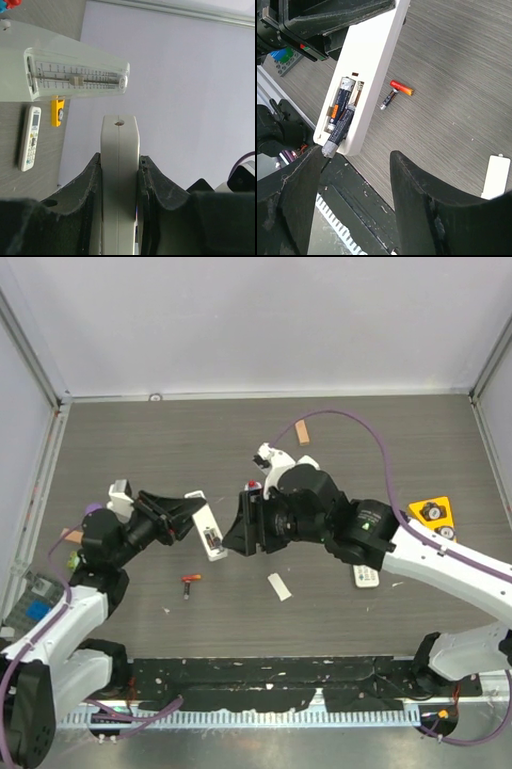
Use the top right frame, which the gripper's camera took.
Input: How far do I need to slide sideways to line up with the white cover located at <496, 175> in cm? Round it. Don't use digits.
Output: Right: nineteen centimetres.
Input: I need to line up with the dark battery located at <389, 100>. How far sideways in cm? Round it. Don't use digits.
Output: Right: five centimetres.
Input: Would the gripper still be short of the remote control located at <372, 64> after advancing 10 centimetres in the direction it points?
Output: No.
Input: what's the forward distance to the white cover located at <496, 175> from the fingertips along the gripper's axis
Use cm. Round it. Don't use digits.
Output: Six centimetres.
